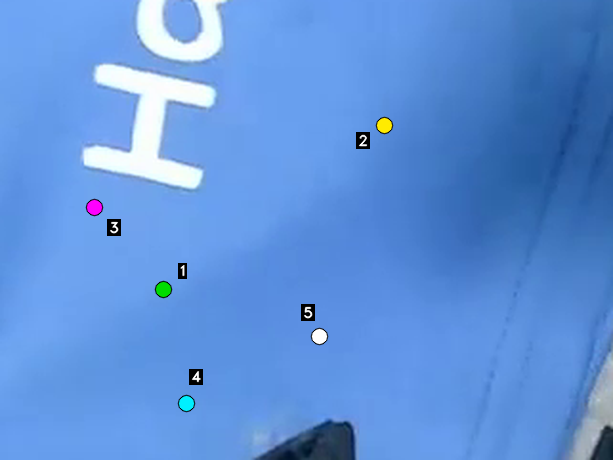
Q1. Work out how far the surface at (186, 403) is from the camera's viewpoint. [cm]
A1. Approx. 17.5 centimetres.

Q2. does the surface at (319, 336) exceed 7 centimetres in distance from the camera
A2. Yes.

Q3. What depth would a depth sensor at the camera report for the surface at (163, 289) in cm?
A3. Approx. 16.9 centimetres.

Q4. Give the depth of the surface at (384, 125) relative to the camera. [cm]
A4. Approx. 15.3 centimetres.

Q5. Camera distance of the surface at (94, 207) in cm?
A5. Approx. 16.6 centimetres.

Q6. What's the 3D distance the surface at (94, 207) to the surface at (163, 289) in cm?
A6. Approx. 2.0 centimetres.

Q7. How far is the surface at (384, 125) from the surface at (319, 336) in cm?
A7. Approx. 4.3 centimetres.

